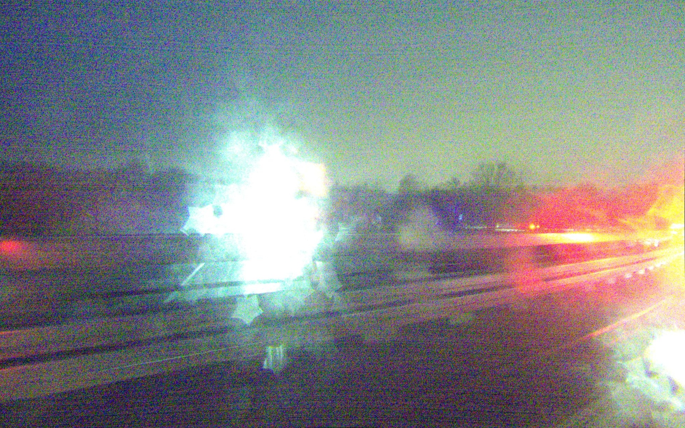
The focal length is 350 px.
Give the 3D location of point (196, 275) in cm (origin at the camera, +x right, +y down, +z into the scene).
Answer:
(-107, 40, 252)

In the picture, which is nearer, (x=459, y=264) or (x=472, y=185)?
(x=459, y=264)

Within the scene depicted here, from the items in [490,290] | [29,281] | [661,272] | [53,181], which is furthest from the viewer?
[53,181]

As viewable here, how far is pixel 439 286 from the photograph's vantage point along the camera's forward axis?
3948 millimetres

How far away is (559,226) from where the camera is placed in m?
34.8

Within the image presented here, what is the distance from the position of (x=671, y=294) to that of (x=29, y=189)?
126ft

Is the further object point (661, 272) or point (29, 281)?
point (661, 272)

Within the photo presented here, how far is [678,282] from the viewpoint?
900 centimetres

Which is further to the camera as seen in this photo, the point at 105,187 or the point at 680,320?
the point at 105,187

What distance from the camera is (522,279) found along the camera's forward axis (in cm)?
447

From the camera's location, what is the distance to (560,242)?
221 inches

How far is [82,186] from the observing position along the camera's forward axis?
39.1 m

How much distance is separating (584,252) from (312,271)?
20.4 feet

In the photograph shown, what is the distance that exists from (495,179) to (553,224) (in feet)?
29.0

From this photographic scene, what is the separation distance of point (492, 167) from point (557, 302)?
39.0 meters

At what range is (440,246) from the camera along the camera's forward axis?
391 cm

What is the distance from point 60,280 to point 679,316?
8584 millimetres

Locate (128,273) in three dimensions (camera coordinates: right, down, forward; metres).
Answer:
(-1.42, 0.36, 2.31)

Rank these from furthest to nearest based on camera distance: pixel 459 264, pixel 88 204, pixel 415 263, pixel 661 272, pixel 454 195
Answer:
pixel 454 195 → pixel 88 204 → pixel 661 272 → pixel 459 264 → pixel 415 263

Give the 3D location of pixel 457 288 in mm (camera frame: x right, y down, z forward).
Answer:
(1204, 739, 3774)

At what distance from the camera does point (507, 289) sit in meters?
4.31

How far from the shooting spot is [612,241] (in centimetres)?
710

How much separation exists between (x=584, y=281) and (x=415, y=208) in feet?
12.9
